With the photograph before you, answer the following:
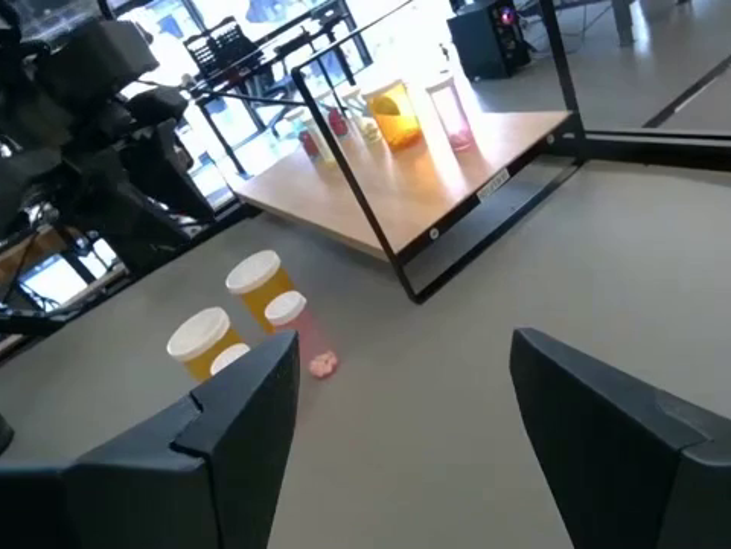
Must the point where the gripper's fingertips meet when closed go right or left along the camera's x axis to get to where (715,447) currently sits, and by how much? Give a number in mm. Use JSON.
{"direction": "right", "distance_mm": 30}

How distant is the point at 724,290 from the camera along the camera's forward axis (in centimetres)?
24.8

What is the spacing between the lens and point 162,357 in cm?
46.6

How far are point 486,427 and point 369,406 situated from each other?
0.250 ft

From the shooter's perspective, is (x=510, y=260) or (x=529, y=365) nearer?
(x=529, y=365)

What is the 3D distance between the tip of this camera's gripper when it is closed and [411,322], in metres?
0.236

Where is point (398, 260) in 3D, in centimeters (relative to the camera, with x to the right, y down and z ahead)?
(2.2, -1.0, 34.3)

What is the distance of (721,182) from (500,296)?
0.530ft

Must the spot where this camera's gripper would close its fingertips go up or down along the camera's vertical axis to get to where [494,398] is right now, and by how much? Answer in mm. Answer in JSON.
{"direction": "down", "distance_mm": 46}

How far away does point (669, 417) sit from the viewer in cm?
6.7

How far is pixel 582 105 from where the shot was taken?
8.623 feet

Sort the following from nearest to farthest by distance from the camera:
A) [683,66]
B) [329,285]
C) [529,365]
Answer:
1. [529,365]
2. [329,285]
3. [683,66]

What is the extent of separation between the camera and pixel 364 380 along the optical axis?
31.8cm

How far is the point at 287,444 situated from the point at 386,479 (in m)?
0.171

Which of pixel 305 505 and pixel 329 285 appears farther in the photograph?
pixel 329 285

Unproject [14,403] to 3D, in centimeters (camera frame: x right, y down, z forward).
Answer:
(-37.5, 13.8, 53.3)

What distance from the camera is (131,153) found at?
36.4cm

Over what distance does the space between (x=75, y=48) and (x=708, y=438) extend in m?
0.366

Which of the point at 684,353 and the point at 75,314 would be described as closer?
the point at 684,353

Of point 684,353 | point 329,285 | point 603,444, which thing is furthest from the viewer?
point 329,285

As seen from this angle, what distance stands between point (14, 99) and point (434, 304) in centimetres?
30.0

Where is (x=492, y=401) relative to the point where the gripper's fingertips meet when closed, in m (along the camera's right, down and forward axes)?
(0.054, 0.048, 0.149)

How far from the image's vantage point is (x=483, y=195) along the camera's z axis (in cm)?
36.5

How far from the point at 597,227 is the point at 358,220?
179 millimetres

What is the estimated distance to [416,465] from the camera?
0.811 feet

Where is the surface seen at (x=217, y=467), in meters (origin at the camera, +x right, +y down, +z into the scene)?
(-0.018, 0.024, 0.062)

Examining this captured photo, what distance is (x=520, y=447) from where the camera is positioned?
0.229m
